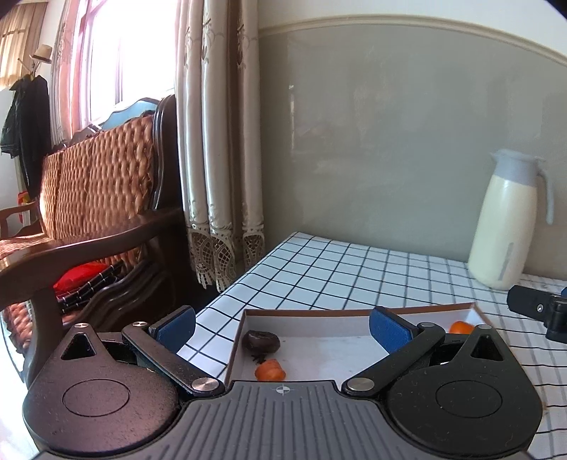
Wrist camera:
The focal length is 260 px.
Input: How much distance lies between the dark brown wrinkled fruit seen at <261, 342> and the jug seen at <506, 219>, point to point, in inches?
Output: 18.4 in.
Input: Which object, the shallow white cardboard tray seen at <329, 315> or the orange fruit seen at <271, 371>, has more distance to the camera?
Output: The shallow white cardboard tray.
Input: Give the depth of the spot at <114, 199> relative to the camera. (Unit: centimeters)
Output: 73.1 cm.
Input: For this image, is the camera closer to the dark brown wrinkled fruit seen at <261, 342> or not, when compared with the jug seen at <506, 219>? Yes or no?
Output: Yes.
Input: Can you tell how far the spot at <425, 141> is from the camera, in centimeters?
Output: 48.3 cm.
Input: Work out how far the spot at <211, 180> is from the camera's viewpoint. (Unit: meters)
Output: 0.576 m.
